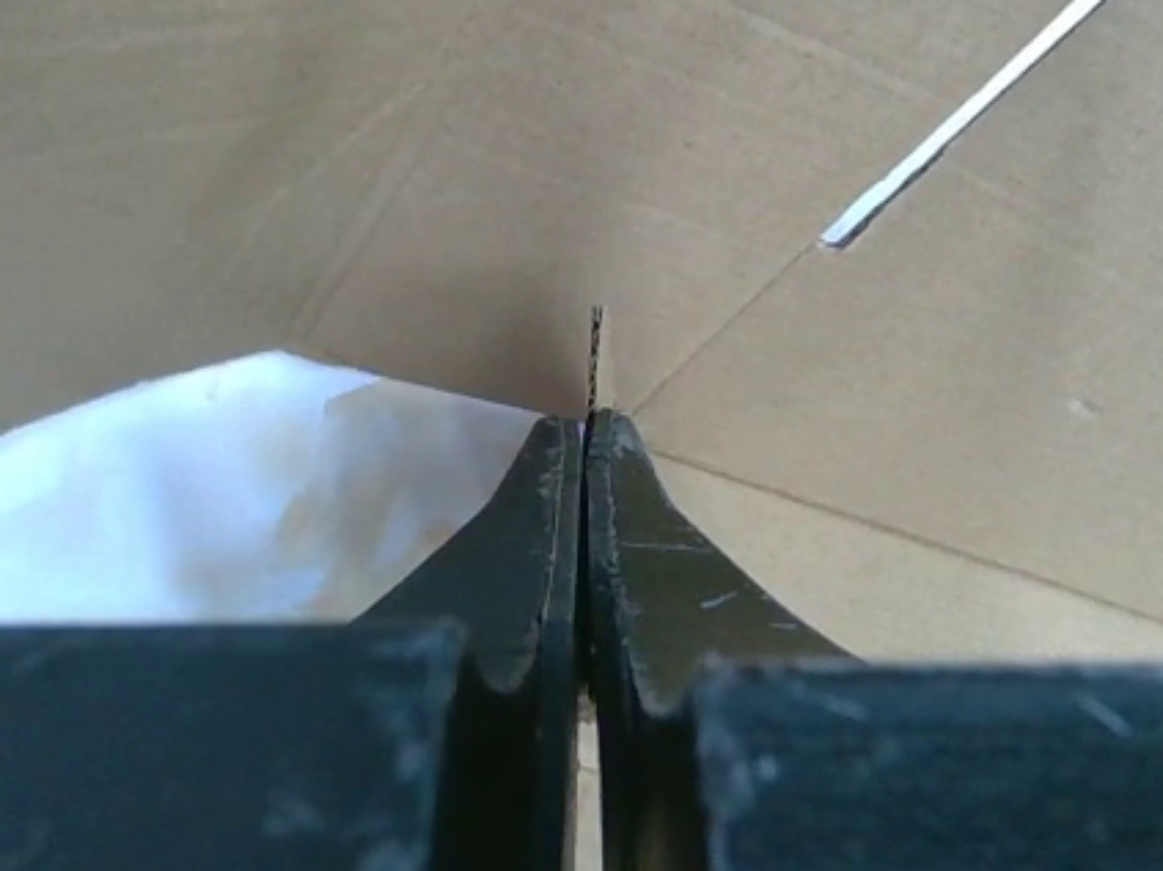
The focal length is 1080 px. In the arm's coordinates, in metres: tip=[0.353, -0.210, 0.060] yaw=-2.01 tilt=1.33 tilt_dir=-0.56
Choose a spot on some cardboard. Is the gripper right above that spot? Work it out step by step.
Cardboard: pixel (386, 9)
Spot straight below the gripper: (469, 515)
Gap right in the image ≈ -0.040 m
Gap up in the image ≈ 0.041 m
Image right, in the arm's axes = (cos(yaw), sin(yaw)) = (cos(-2.01), sin(-2.01)) = (-0.425, -0.905)
Image up, in the arm's axes = (-sin(yaw), cos(yaw)) = (0.905, -0.425)
Move = gap right × image right + gap up × image up = -0.040 × (-0.425, -0.905) + 0.041 × (0.905, -0.425) = (0.054, 0.019) m
Goal = tip + move = (0.353, -0.210) + (0.054, 0.019) = (0.407, -0.191) m
Length of the move = √(0.054² + 0.019²) = 0.057 m
Lined up (within 0.02 m)? 0.057 ≥ 0.02, so no
